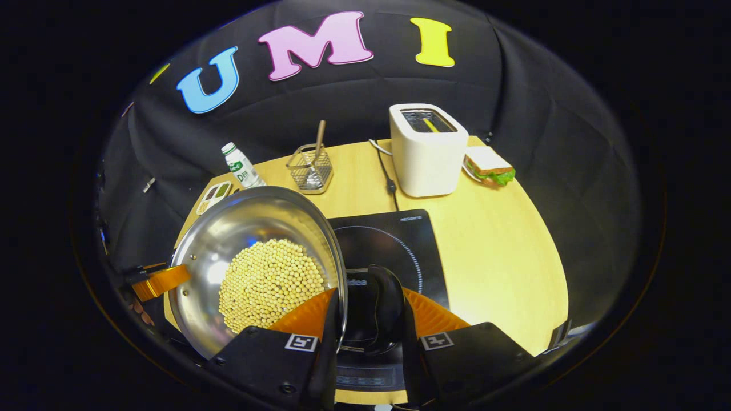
Depth to the surface at column 441, row 291, please. Report lengths in cm. 22.0 cm
Could you work out the distance between the surface at column 441, row 291 and the surface at column 297, row 236 in cm? 21.5 cm
From the camera's point of view, is the surface at column 394, row 205 or the surface at column 297, row 236 farther away? the surface at column 394, row 205
Can you estimate how far the surface at column 329, row 260 is from the surface at column 225, row 282 in cm? 18.8 cm
Would you say the surface at column 329, row 260 sits under 30 cm away from the camera? Yes or no? yes
How far into the scene is the surface at column 385, row 232, counting from the camera in cm? 29.4 cm
Which has the lower depth value, the surface at column 225, row 282 or the surface at column 484, row 174? the surface at column 225, row 282
I want to know how far the surface at column 484, row 174 is from the surface at column 385, row 232. Report lengths in cm. 29.0 cm
